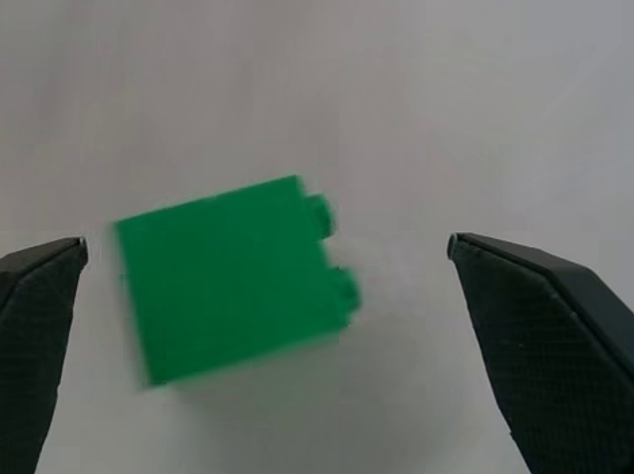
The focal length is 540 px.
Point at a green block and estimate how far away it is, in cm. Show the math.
Pixel: (233, 278)
Endpoints: (130, 305), (326, 253)
Span in pixels = sqrt((326 - 130)**2 + (305 - 253)**2) = 203 px
True span ~ 3.8 cm
Depth = focal length * true span / span in pixels = 540 * 3.8 / 203 = 10.1 cm
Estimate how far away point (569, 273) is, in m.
0.075
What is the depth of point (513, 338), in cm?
8.0
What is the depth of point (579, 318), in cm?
6.6
